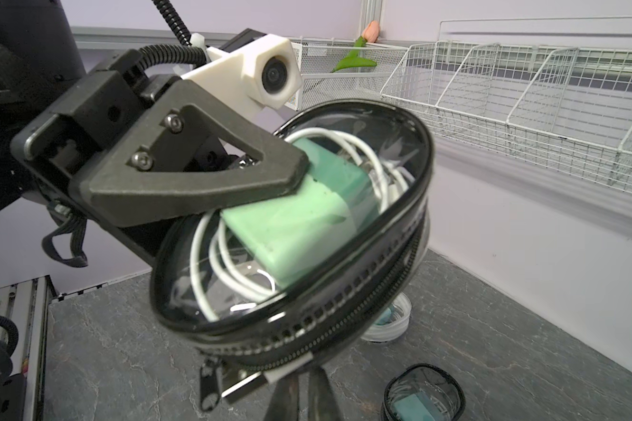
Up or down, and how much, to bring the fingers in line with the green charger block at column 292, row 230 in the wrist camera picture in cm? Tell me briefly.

3.8 centimeters up in the wrist view.

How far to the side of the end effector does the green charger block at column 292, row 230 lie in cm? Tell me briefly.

About 0.3 centimeters to the left, I think.

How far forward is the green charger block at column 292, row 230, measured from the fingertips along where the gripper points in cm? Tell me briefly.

I'd say 2.2 centimeters.

